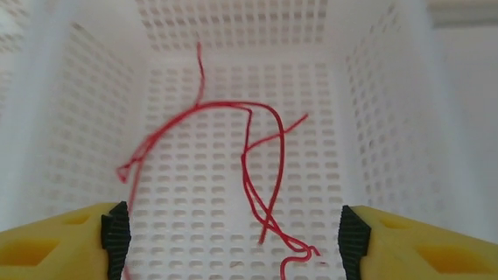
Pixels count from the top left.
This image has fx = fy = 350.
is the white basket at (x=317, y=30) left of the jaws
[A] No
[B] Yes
A
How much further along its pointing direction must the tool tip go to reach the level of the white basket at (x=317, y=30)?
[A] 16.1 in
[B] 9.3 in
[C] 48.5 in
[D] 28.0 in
B
